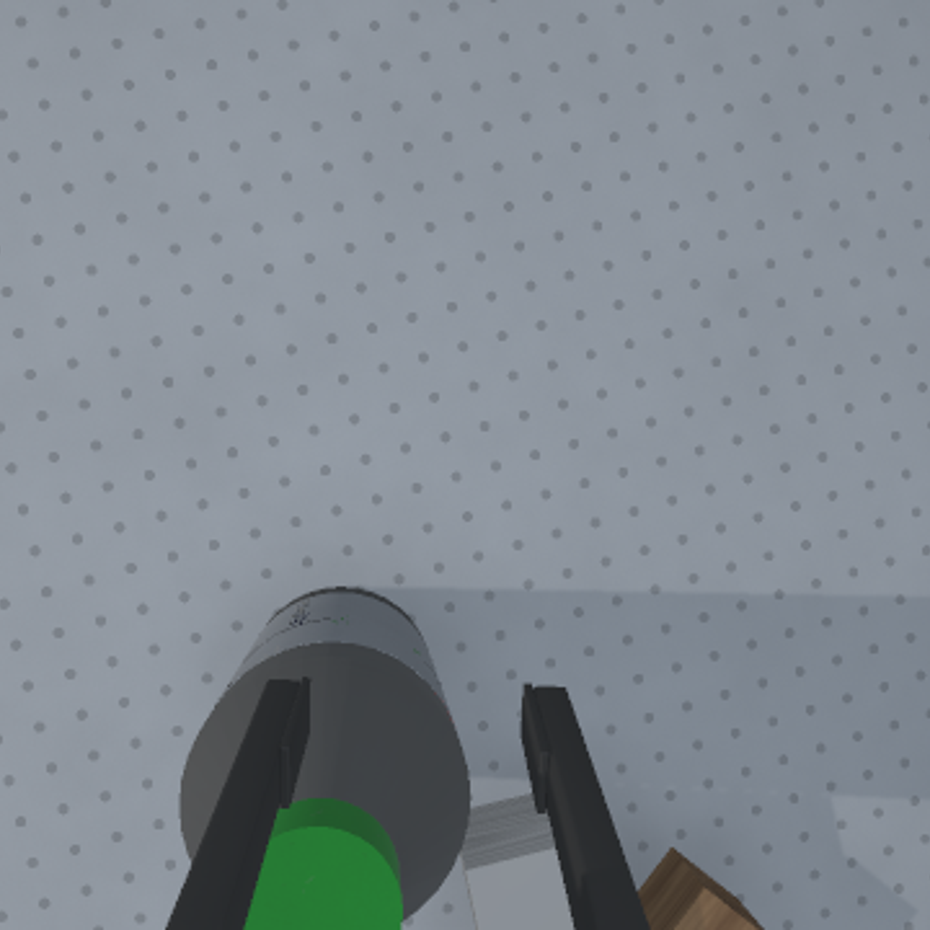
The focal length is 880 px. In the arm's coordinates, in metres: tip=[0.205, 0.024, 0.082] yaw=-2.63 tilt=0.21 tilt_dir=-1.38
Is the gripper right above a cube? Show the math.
Cube: pixel (512, 869)
Spot straight below the gripper: (387, 572)
Offset right in the image ≈ 0.040 m
Offset up in the image ≈ -0.086 m
Image right, in the arm's axes = (cos(yaw), sin(yaw)) = (cos(-2.63), sin(-2.63)) = (-0.872, -0.490)
Image up, in the arm's axes = (-sin(yaw), cos(yaw)) = (0.490, -0.872)
Move = offset right × image right + offset up × image up = 0.040 × (-0.872, -0.490) + (-0.086) × (0.490, -0.872) = (-0.077, 0.055) m
Goal = tip + move = (0.205, 0.024) + (-0.077, 0.055) = (0.128, 0.079) m
Distance to move = √((-0.077)² + 0.055²) = 0.095 m
Lined up (within 0.02 m)? 0.095 ≥ 0.02, so no
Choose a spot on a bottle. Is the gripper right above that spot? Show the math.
Bottle: pixel (347, 768)
Spot straight below the gripper: (387, 572)
Offset right in the image ≈ -0.011 m
Offset up in the image ≈ -0.021 m
Image right, in the arm's axes = (cos(yaw), sin(yaw)) = (cos(-2.63), sin(-2.63)) = (-0.872, -0.490)
Image up, in the arm's axes = (-sin(yaw), cos(yaw)) = (0.490, -0.872)
Move = offset right × image right + offset up × image up = -0.011 × (-0.872, -0.490) + (-0.021) × (0.490, -0.872) = (-0.001, 0.024) m
Goal = tip + move = (0.205, 0.024) + (-0.001, 0.024) = (0.204, 0.048) m
Distance to move = √((-0.001)² + 0.024²) = 0.024 m
Lined up (within 0.02 m)? 0.024 ≥ 0.02, so no
